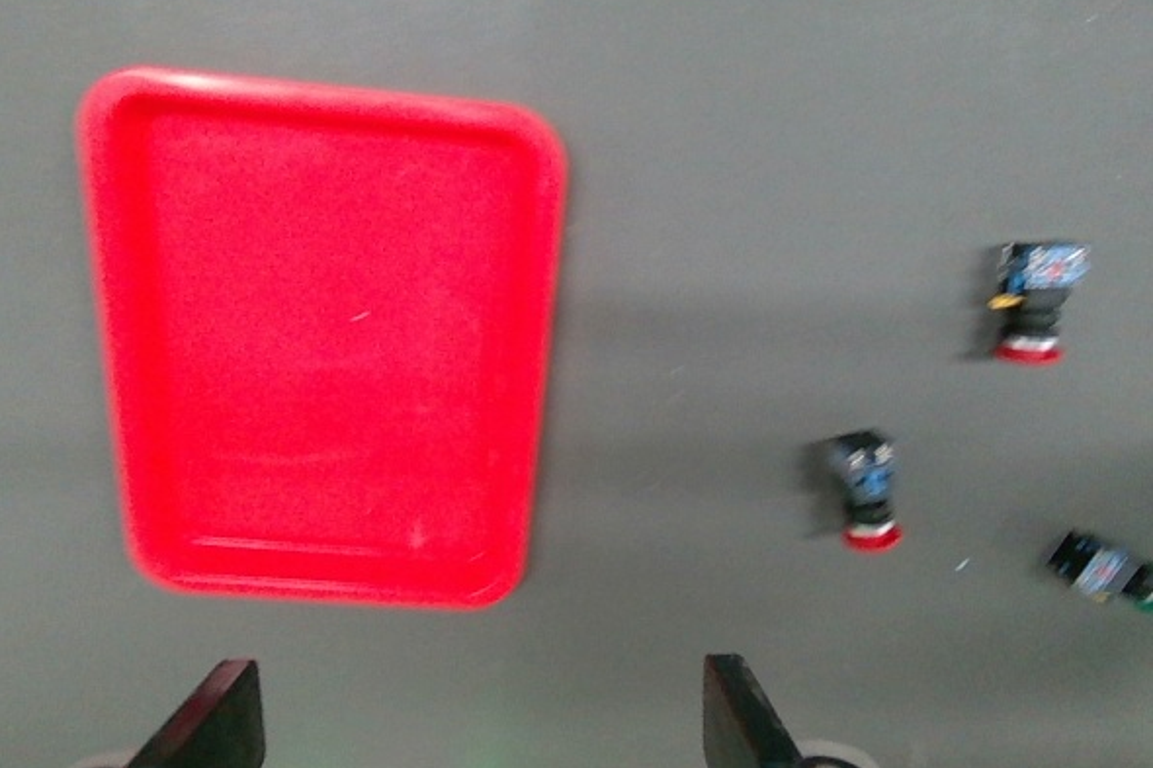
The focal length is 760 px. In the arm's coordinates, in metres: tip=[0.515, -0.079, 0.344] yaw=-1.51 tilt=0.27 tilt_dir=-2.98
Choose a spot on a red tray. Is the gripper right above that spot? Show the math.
Red tray: pixel (325, 260)
Where the gripper would land: (501, 328)
Offset right in the image ≈ -0.107 m
Offset up in the image ≈ 0.046 m
Image right, in the arm's axes = (cos(yaw), sin(yaw)) = (cos(-1.51), sin(-1.51)) = (0.061, -0.998)
Image up, in the arm's axes = (-sin(yaw), cos(yaw)) = (0.998, 0.061)
Move = offset right × image right + offset up × image up = -0.107 × (0.061, -0.998) + 0.046 × (0.998, 0.061) = (0.039, 0.110) m
New position = tip + move = (0.515, -0.079) + (0.039, 0.110) = (0.554, 0.031) m
Distance to move = √(0.039² + 0.110²) = 0.117 m
Lined up (within 0.02 m)? 0.117 ≥ 0.02, so no
